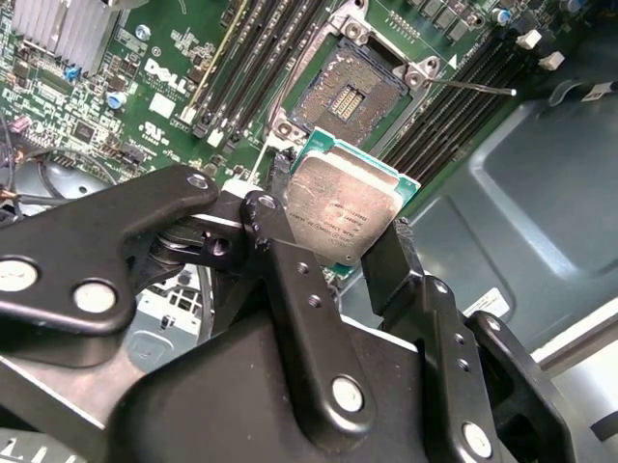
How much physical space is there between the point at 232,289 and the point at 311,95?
0.527 ft

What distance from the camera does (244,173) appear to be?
267mm

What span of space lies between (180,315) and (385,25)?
213mm

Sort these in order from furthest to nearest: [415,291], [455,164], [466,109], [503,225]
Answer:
[455,164], [466,109], [503,225], [415,291]

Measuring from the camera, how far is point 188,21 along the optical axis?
21.5 cm

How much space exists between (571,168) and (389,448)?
18.8cm

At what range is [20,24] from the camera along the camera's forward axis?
0.673 ft

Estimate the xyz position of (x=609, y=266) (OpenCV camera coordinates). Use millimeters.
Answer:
(122, 15, 153)

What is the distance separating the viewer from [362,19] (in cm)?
21.4

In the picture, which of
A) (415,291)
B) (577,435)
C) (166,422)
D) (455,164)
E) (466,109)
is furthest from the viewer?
(455,164)

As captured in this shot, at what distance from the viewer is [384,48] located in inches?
8.75

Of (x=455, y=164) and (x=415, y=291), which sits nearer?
(x=415, y=291)

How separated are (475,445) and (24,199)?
292 mm

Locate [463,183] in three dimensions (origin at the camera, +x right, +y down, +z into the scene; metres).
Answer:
(0.104, -0.031, 0.253)

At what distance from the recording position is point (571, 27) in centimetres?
21.8

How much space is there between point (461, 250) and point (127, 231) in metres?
0.20

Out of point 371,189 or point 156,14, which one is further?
point 156,14

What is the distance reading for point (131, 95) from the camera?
0.24 metres

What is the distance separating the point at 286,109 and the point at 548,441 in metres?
0.21

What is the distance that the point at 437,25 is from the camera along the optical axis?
213 millimetres

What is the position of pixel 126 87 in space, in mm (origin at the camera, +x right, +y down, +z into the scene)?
(-112, -88, 234)

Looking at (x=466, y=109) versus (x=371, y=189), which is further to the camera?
(x=466, y=109)

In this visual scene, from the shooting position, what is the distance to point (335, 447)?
60mm
